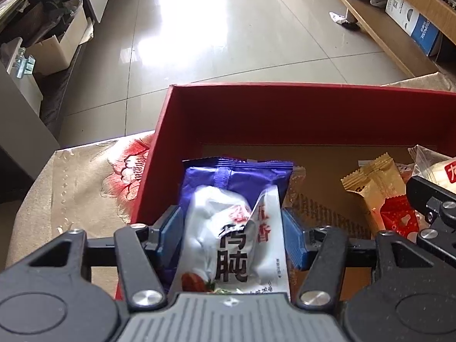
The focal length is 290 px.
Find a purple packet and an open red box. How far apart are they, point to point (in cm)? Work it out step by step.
Purple packet: at (236, 177), depth ≈ 18.5 cm
Open red box: at (305, 110), depth ≈ 23.5 cm
Offset across the image ≈ 7.8 cm
Depth offset = 23.5 − 18.5 = 5.0 cm
Total distance = √(offset across the image² + depth offset²) = √(7.8² + 5.0²) = 9.3 cm
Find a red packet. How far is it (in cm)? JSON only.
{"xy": [398, 218], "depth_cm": 17.0}
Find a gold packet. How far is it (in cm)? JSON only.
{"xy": [375, 187], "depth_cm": 19.8}
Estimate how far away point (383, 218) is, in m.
0.173
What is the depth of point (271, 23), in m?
0.926
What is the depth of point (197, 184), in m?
0.187
